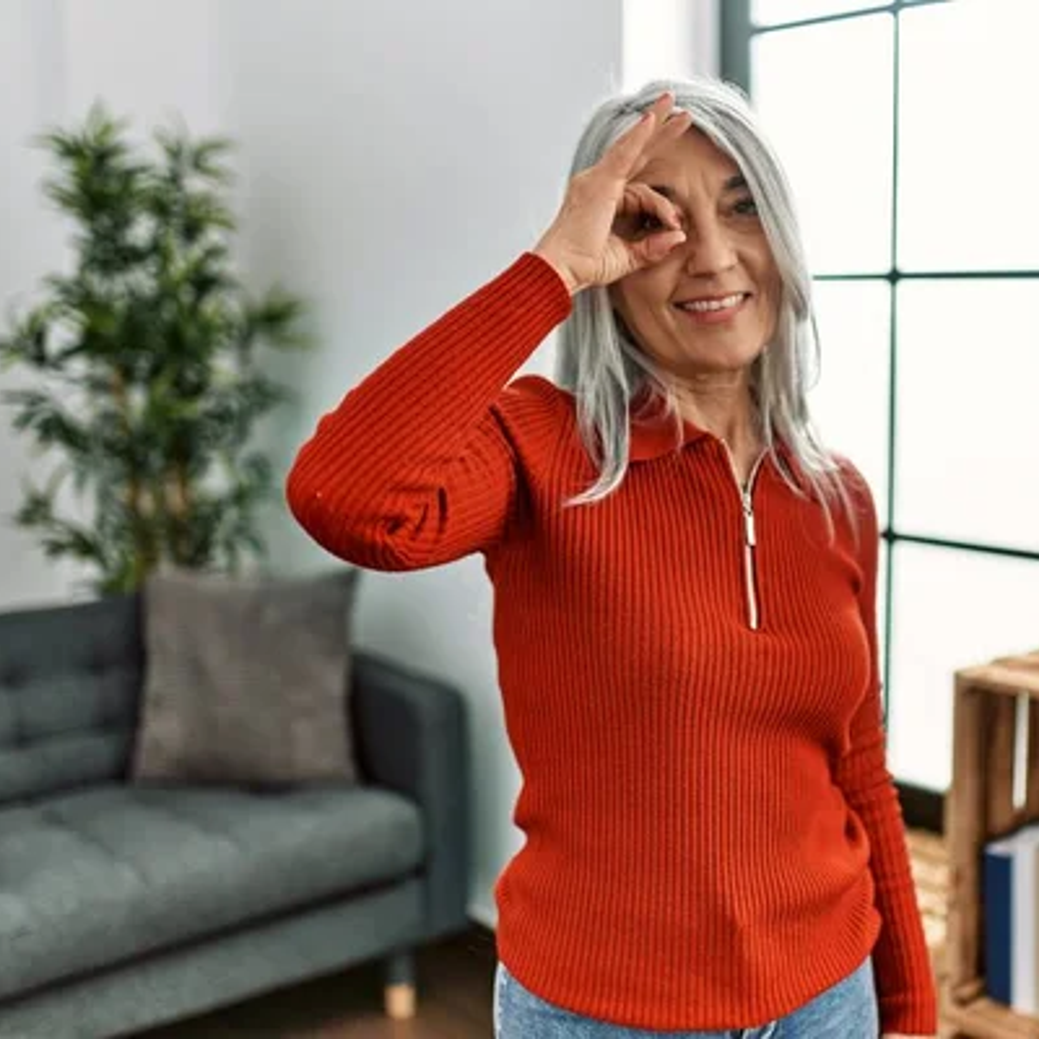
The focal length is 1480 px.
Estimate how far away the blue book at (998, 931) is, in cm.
198.9
